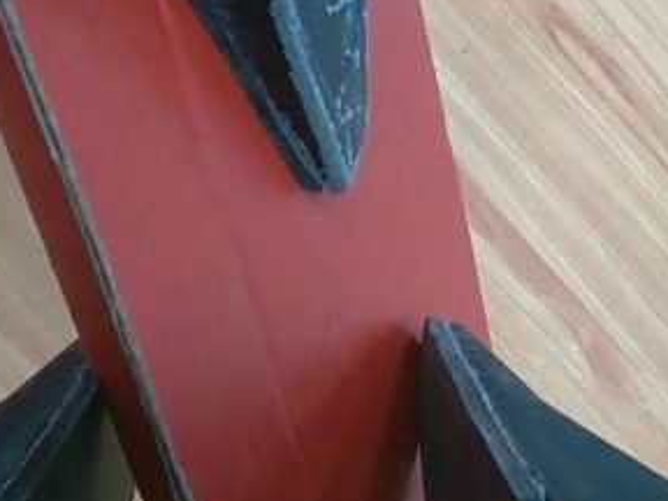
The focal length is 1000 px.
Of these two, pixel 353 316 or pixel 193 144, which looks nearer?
pixel 193 144

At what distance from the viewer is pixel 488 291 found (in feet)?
1.052

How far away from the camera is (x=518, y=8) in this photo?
14.53 inches

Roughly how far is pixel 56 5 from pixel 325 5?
0.033m

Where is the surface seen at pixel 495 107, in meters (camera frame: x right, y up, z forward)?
(0.055, 0.049, 0.347)

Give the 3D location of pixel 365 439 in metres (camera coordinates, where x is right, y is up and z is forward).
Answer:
(0.004, -0.024, 0.126)

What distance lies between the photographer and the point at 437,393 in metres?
0.124

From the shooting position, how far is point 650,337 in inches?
14.12

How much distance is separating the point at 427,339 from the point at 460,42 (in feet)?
0.747

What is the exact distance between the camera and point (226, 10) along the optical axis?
0.099m

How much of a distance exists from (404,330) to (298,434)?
0.029m

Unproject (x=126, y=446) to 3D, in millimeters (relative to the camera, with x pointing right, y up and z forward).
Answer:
(-21, -20, 101)

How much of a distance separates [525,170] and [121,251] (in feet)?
0.885

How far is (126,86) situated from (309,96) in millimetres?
23

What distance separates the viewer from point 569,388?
329 mm

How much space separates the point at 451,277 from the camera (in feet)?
0.498

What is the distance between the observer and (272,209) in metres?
0.112

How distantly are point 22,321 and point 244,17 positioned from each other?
15.6 centimetres

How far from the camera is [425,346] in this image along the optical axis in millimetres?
136
